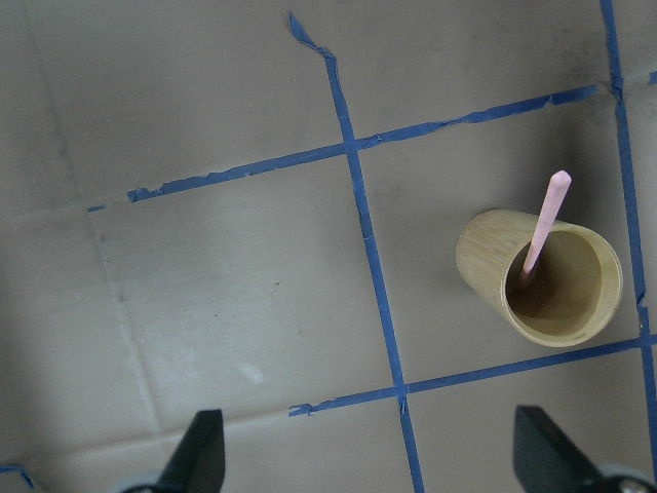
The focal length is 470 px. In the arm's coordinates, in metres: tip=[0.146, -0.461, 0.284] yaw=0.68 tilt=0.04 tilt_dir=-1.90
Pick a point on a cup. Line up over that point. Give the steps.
Cup: pixel (569, 302)
Spot straight below the gripper: (354, 273)
Error right in the image ≈ 0.159 m
Error up in the image ≈ -0.008 m
Image right, in the arm's axes = (cos(yaw), sin(yaw)) = (cos(0.68), sin(0.68)) = (0.778, 0.629)
Image up, in the arm's axes = (-sin(yaw), cos(yaw)) = (-0.629, 0.778)
Move = error right · image right + error up · image up = 0.159 · (0.778, 0.629) + (-0.008) · (-0.629, 0.778) = (0.129, 0.094) m
New position = tip + move = (0.146, -0.461) + (0.129, 0.094) = (0.275, -0.367) m
Distance to move = √(0.129² + 0.094²) = 0.160 m
Lined up to begin with (within 0.02 m)? 0.160 ≥ 0.02, so no
